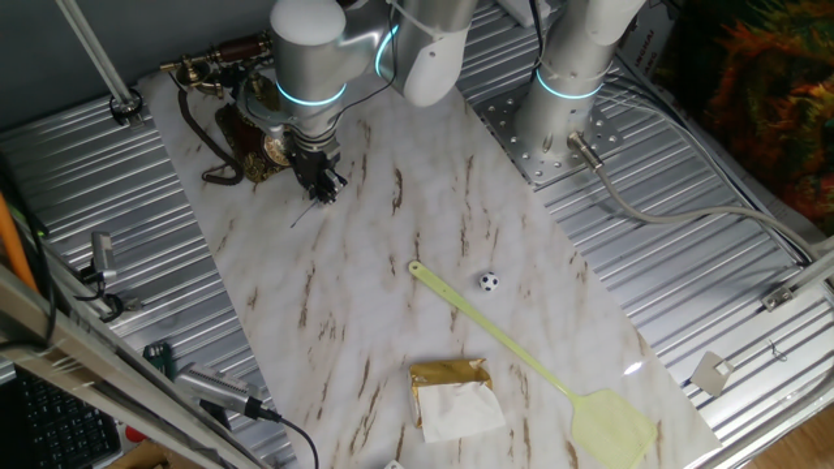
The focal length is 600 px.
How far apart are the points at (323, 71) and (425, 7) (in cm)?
16.5
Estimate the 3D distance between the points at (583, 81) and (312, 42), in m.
0.512
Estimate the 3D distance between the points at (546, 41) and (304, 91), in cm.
45.8
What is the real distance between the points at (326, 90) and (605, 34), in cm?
45.5
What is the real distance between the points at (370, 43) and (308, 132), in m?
0.178
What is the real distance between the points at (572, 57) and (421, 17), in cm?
36.3
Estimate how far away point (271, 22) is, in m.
0.767
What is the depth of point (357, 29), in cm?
78.8
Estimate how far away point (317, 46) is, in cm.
77.1
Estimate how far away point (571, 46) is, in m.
0.992
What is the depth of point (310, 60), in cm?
78.9
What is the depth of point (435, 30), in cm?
75.7
